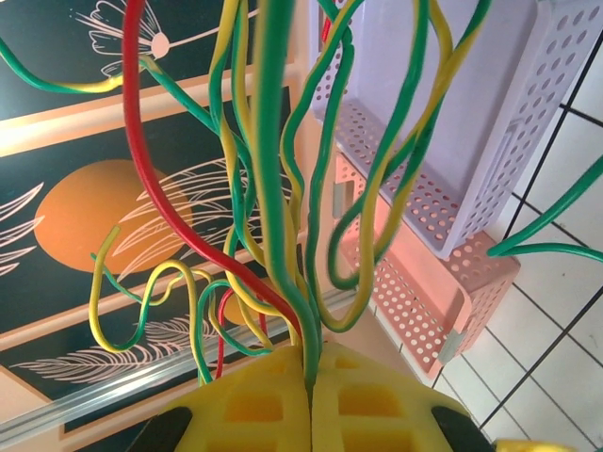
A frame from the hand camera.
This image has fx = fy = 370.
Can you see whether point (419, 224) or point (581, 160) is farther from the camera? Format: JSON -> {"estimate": "point (419, 224)"}
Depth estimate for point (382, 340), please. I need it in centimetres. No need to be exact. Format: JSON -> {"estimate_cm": 88}
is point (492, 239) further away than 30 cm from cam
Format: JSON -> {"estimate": true}
